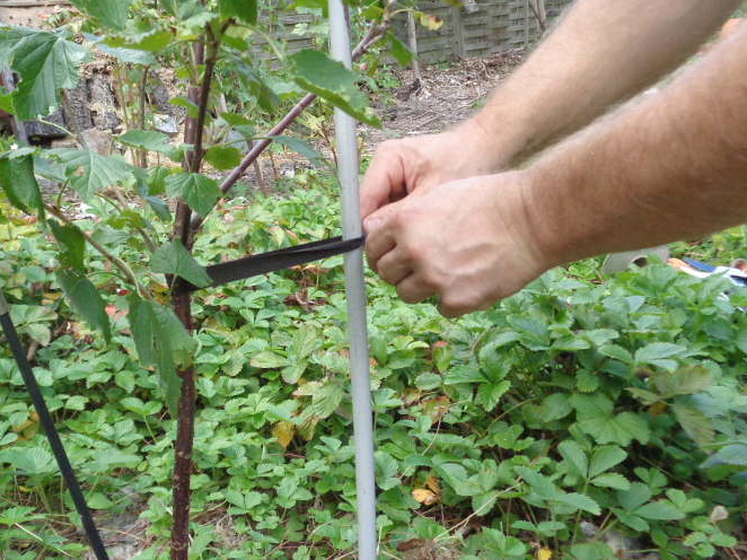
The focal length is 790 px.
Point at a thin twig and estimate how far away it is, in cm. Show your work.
Position in the image: (102, 251)
Edges: (44, 203), (151, 296)
Size in pixels = sqrt((151 - 44)^2 + (296 - 203)^2) = 142 px
Real size: about 9.1 cm
Depth = focal length * real size / size in pixels = 790 * 9.1 / 142 = 50.6 cm
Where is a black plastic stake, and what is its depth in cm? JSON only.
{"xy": [32, 387], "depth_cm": 52.4}
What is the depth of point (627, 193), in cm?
49.0
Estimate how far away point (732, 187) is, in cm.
46.0
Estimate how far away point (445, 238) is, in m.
0.57
